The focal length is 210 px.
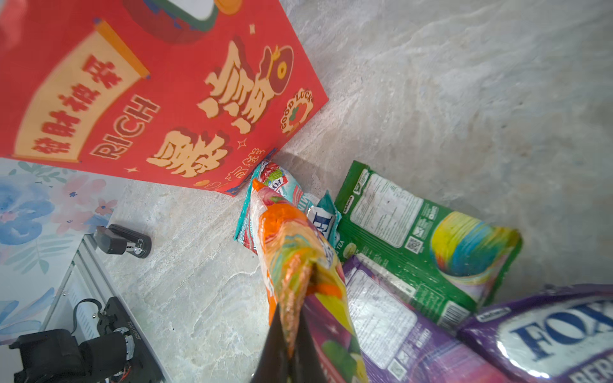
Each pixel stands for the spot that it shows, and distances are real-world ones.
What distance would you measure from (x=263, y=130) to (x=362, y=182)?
5.04 inches

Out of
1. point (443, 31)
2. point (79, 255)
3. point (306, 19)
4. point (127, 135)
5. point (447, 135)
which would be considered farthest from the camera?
point (79, 255)

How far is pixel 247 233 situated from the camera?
0.992 ft

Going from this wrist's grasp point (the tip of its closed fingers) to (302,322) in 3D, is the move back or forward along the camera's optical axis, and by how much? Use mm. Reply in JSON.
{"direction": "back", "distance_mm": 17}

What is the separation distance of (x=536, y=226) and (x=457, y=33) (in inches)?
8.38

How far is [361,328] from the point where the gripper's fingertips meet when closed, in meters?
0.150

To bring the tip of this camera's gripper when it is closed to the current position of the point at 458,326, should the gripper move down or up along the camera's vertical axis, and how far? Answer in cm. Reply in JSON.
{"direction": "down", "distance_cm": 5.7}

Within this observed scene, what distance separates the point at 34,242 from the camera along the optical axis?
47.9cm

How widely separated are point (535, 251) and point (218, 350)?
0.384 m

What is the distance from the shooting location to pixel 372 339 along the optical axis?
0.200 meters

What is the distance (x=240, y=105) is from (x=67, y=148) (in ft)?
0.414

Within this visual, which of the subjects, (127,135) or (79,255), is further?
(79,255)

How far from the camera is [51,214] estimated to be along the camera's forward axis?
483 mm

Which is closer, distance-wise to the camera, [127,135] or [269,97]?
[127,135]

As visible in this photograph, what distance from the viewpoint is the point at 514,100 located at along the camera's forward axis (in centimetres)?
21.8

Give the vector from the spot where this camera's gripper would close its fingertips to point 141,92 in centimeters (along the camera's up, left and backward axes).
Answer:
(11.1, 9.7, -4.7)

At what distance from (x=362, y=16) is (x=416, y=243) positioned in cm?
30.5

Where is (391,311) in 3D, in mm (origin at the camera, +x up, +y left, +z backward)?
(-103, -92, -196)

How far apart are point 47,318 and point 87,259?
20.8 cm

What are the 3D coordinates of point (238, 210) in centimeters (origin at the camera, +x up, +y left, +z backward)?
(-2.8, 8.3, -34.6)

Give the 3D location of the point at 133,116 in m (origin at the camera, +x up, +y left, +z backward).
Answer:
(0.049, 0.108, -0.149)

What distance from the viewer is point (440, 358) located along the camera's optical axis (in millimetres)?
174

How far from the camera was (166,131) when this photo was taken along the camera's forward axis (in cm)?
17.4

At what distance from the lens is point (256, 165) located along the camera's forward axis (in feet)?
1.004

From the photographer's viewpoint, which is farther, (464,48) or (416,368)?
(464,48)

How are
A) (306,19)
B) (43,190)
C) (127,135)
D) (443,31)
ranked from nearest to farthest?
(127,135), (443,31), (306,19), (43,190)

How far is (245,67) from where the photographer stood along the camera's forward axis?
175 mm
